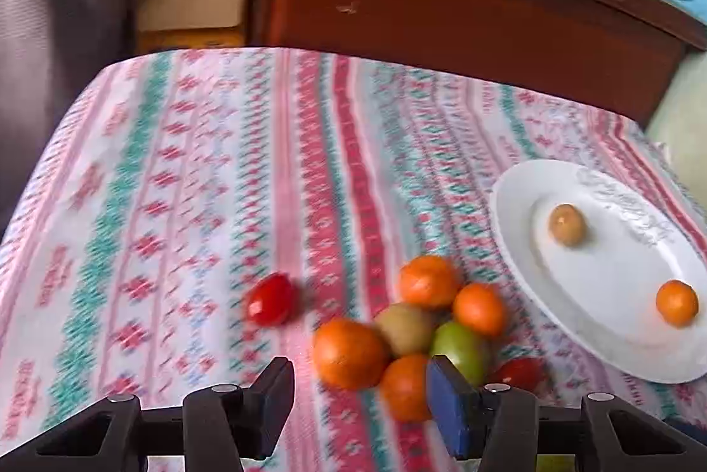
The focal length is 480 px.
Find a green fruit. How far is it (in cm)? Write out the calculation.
Location: (454, 341)
Edge pixels: (436, 332), (486, 368)
Apparent size = sqrt((486 - 436)^2 + (368 - 332)^2) = 62 px
Real size ≈ 2.9 cm
Distance from the camera = focal length * real size / apparent size = 480 * 2.9 / 62 = 22.5 cm
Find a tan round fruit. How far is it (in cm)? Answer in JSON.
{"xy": [567, 223], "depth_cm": 29.6}
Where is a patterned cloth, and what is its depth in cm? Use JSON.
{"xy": [193, 175], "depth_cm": 28.7}
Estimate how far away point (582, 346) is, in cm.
25.1
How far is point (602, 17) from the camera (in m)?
0.38
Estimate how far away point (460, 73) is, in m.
0.42
